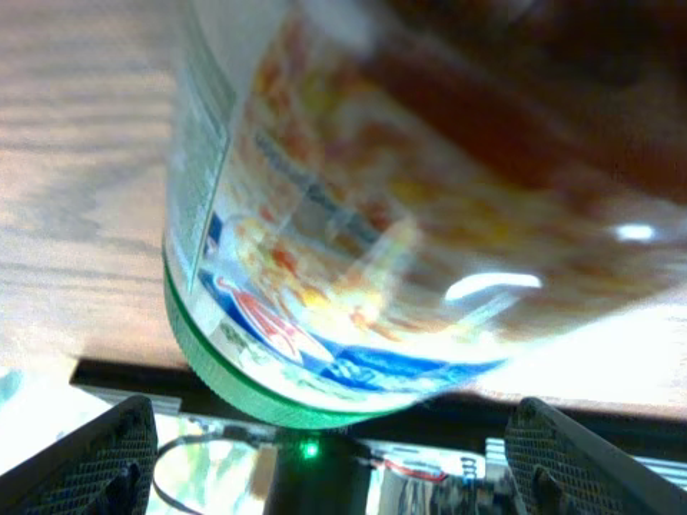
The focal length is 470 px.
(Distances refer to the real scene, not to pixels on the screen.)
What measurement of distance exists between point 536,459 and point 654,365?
0.138 m

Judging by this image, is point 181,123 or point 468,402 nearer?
point 181,123

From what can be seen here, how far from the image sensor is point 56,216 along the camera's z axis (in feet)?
0.562

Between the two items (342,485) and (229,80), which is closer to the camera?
(229,80)

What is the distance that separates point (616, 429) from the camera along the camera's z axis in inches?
9.78

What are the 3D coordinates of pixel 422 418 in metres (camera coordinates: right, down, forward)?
(0.046, 0.094, 0.272)

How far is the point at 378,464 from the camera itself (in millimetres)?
291

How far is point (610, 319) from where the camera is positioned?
6.51 inches

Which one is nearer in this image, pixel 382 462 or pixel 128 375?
pixel 382 462

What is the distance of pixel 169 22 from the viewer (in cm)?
9.3

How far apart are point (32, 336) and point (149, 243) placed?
0.712ft

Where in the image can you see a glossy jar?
(440, 215)

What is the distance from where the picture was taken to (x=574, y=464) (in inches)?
2.89

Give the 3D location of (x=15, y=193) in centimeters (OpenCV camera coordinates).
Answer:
(-11.8, -2.3, 16.2)

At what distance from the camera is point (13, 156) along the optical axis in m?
0.143

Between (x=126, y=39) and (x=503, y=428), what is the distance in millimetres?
257

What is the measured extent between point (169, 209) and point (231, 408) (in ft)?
0.630

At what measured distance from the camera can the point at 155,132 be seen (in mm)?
123
